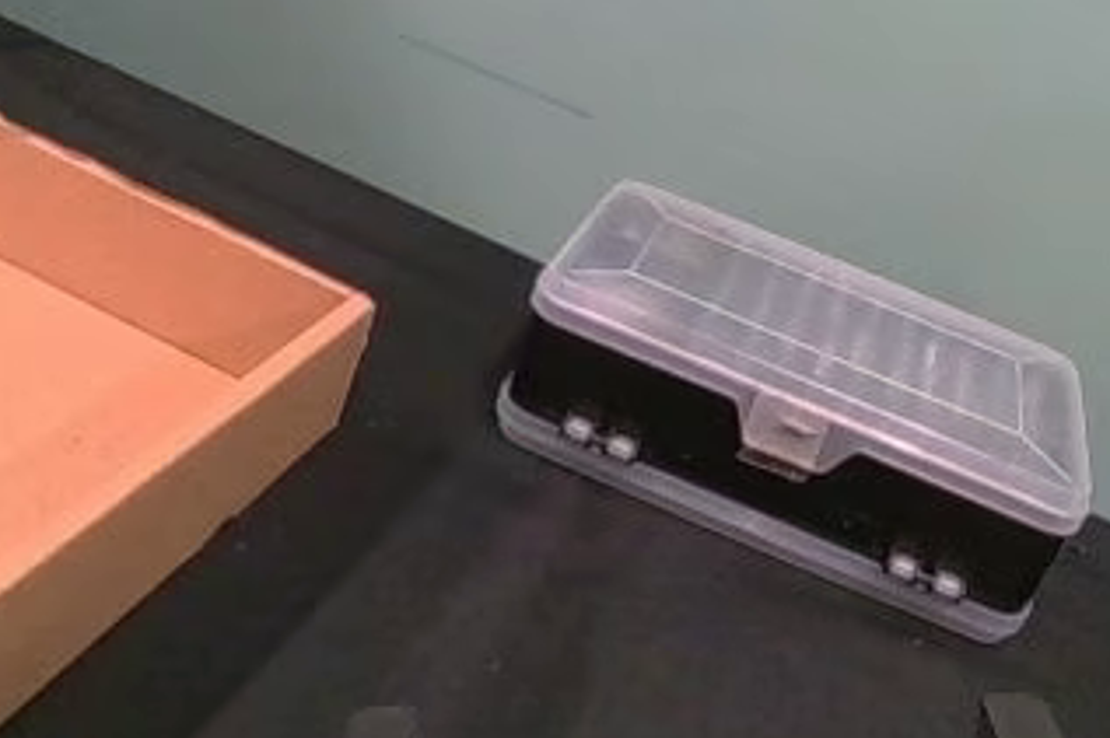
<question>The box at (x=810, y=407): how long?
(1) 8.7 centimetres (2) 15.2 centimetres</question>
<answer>(2)</answer>
